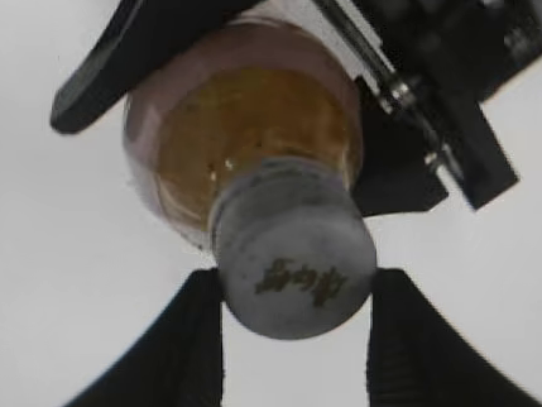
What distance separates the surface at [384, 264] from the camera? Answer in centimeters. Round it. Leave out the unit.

39

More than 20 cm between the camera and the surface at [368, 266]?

No

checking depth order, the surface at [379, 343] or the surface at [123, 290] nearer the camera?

surface at [379, 343]

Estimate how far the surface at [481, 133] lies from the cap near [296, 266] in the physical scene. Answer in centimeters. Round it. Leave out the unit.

9

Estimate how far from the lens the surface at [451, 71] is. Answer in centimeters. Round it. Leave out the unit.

13

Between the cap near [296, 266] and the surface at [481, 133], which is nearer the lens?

cap near [296, 266]

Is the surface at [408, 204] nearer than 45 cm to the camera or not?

Yes

